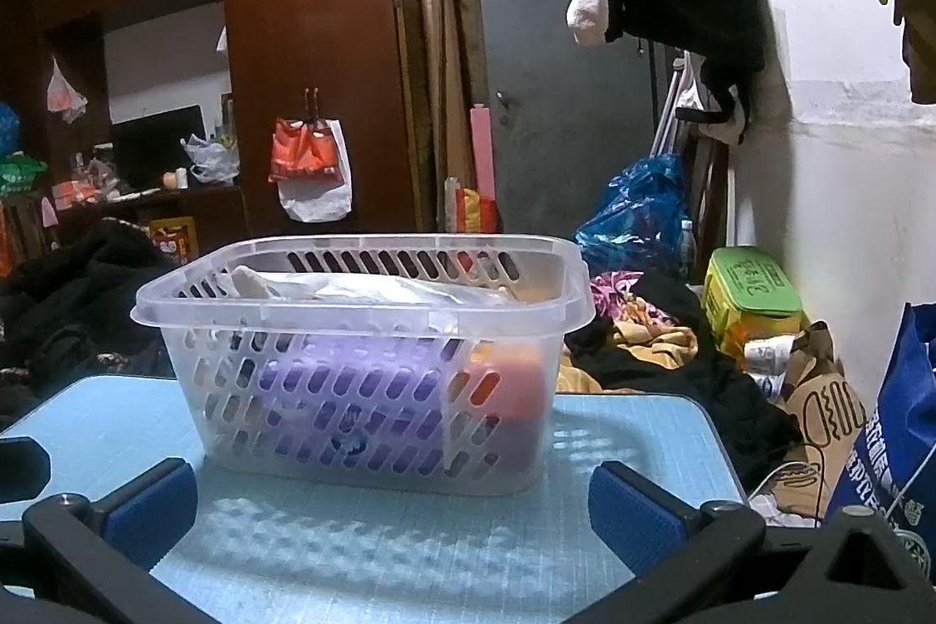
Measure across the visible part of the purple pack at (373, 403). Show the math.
True size ~ 10.8 cm
Edge pixels: (265, 395), (441, 409)
Size in pixels = sqrt((441 - 265)**2 + (409 - 395)**2) = 177 px
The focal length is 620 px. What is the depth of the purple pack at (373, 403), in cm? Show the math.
Distance from the camera = focal length * true size / size in pixels = 620 * 10.8 / 177 = 37.8 cm
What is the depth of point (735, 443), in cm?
86.4
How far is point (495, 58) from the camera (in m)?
2.539
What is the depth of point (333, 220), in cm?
254.4
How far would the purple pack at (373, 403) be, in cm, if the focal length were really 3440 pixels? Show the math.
Distance from the camera = focal length * true size / size in pixels = 3440 * 10.8 / 177 = 209.9 cm
